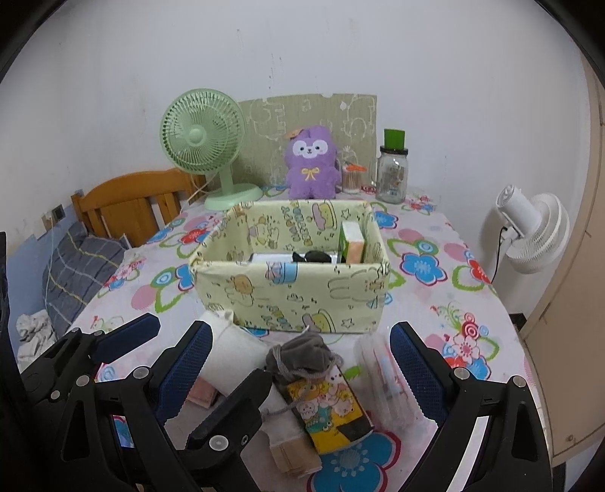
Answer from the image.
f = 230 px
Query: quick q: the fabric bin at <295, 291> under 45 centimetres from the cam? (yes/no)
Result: Yes
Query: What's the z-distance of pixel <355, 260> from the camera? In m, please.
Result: ~0.277 metres
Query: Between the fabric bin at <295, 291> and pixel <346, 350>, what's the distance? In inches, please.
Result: ~3.5 inches
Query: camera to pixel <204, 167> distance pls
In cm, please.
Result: ~49.6 centimetres
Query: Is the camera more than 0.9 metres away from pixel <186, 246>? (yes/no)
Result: No
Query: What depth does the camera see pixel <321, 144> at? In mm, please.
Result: ~555 millimetres
